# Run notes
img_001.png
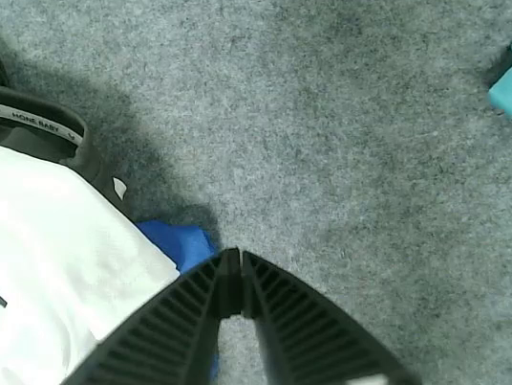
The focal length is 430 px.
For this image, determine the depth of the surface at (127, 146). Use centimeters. 25.7
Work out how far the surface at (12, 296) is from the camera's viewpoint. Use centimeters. 17.4
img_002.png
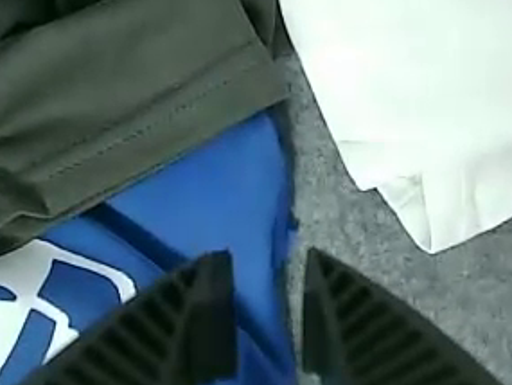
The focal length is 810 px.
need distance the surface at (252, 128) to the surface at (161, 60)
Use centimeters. 3.3
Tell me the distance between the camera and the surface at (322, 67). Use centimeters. 24.3
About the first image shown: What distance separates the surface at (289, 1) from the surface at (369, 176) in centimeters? 10.8
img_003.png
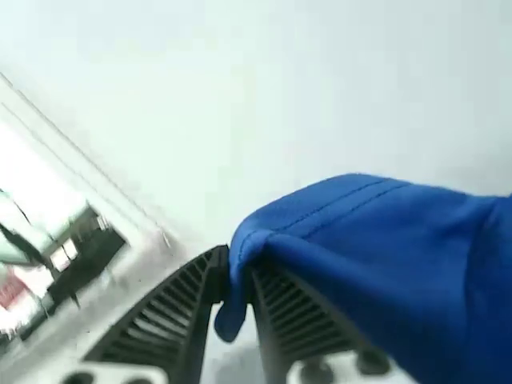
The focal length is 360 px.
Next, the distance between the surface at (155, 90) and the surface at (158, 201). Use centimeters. 17.7
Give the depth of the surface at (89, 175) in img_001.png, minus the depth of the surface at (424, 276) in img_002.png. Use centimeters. -5.4
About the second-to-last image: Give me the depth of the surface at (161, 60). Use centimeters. 23.0
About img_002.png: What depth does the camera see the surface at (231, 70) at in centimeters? 22.9
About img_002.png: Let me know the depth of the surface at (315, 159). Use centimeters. 26.1
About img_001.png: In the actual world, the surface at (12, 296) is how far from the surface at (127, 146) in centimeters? 10.9
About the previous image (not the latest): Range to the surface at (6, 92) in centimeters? 23.6
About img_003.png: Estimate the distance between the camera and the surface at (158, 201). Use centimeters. 59.7
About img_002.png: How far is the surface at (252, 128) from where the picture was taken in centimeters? 23.8
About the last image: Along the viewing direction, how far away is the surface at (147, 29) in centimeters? 53.8
